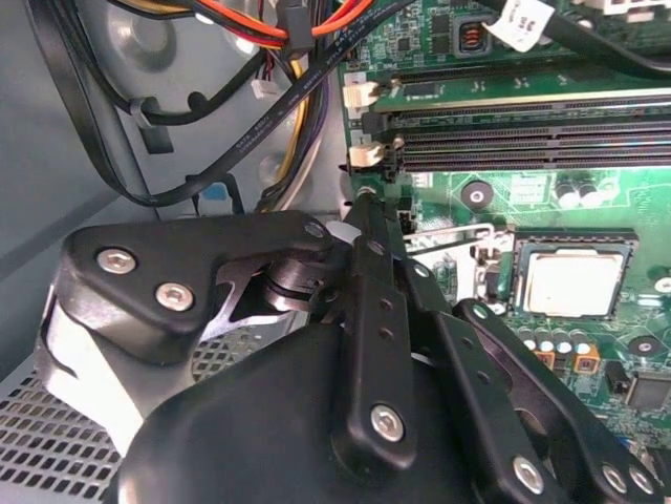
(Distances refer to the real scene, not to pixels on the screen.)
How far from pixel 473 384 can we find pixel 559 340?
12.8 centimetres

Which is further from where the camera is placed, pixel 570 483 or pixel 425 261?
pixel 425 261

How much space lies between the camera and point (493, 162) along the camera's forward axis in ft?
0.485

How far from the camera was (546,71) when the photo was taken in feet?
0.394

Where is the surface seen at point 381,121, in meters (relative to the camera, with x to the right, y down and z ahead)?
(0.015, -0.041, 0.133)

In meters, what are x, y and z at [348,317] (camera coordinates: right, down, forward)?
(0.003, 0.014, 0.088)

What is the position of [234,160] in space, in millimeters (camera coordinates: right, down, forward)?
(-37, -33, 154)

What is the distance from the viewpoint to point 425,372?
89mm

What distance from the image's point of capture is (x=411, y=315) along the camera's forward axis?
110mm

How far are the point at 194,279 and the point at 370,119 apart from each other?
83mm

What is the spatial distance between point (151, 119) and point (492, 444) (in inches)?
7.11

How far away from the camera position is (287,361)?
0.074 metres

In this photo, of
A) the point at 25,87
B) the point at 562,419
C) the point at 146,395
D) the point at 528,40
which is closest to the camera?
the point at 146,395

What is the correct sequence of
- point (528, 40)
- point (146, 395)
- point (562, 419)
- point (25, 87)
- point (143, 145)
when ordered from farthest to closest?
1. point (143, 145)
2. point (25, 87)
3. point (528, 40)
4. point (562, 419)
5. point (146, 395)

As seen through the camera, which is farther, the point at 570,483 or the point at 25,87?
the point at 25,87

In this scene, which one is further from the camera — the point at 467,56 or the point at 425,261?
the point at 425,261

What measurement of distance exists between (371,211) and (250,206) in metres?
0.074

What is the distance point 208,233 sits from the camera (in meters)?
0.090

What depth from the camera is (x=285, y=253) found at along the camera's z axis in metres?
0.102

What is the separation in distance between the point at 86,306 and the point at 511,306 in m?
0.166

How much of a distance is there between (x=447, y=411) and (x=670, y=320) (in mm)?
151

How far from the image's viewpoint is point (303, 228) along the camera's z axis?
11.1cm

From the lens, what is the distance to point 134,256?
0.242 feet
